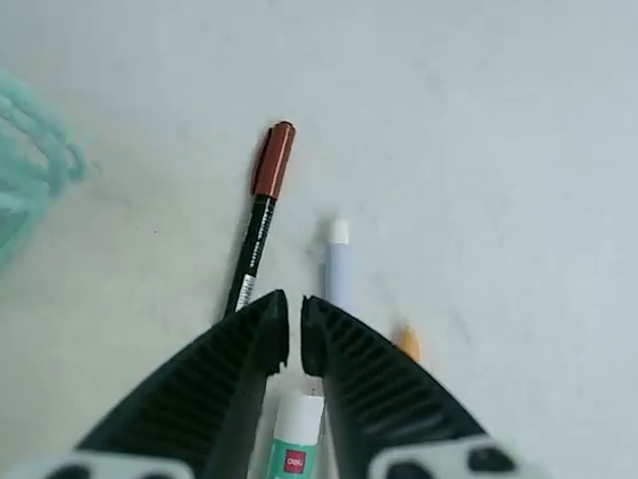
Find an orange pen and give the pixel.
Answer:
[408, 343]

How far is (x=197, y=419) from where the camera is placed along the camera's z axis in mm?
90

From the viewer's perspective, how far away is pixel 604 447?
25.7 centimetres

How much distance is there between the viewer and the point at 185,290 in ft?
0.816

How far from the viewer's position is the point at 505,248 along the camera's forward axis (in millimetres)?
273

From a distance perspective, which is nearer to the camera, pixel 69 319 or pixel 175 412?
pixel 175 412

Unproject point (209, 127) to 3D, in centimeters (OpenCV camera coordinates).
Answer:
(-5.7, -5.8, 26.8)

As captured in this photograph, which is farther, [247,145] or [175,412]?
[247,145]

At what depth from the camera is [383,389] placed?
0.097 meters

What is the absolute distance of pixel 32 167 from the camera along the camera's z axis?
25.3 centimetres

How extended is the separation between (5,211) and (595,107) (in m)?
0.321

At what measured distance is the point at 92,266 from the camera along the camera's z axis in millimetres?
246

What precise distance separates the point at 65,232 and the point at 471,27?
0.248 metres

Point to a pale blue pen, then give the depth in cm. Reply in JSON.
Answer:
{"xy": [338, 266], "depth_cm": 25.8}

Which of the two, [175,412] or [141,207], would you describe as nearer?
[175,412]

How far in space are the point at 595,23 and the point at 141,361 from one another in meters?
0.322

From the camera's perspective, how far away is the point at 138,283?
247 mm

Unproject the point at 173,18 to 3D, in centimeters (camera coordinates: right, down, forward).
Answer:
(-7.8, -11.9, 27.9)
